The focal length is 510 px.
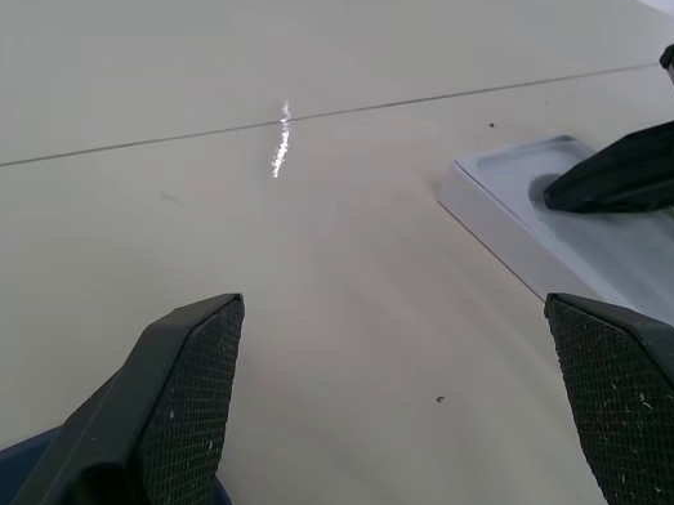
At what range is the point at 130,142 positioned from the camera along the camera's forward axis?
0.741 feet

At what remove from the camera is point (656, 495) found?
6.6cm

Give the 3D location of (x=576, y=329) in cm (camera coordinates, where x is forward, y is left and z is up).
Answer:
(9.1, -4.4, -1.4)

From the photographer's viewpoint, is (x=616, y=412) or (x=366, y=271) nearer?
(x=616, y=412)

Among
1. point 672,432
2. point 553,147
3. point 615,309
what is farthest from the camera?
point 553,147

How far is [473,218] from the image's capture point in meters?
0.23

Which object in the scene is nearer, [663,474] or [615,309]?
[663,474]

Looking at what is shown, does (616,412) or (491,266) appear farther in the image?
(491,266)

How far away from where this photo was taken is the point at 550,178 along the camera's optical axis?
0.807 ft

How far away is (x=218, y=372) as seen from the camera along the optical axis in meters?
0.09

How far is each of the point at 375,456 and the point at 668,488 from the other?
0.08 metres

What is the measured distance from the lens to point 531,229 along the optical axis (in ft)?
0.68

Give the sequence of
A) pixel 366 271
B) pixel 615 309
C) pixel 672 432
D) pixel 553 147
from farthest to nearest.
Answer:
1. pixel 553 147
2. pixel 366 271
3. pixel 615 309
4. pixel 672 432

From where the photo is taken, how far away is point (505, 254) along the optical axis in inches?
8.49

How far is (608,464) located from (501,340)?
0.348 ft

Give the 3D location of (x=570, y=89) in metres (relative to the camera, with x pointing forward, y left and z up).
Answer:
(0.382, -0.178, 0.124)

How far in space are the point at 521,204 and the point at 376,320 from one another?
0.302 feet

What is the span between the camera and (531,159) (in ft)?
0.83

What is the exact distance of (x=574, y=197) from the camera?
0.737 feet

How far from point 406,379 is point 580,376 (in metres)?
0.08

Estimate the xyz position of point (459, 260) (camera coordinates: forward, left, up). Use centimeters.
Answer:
(21.2, -5.1, -0.4)

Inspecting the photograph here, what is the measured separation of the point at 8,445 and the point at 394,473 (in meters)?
0.10

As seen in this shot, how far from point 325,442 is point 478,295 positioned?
92 mm
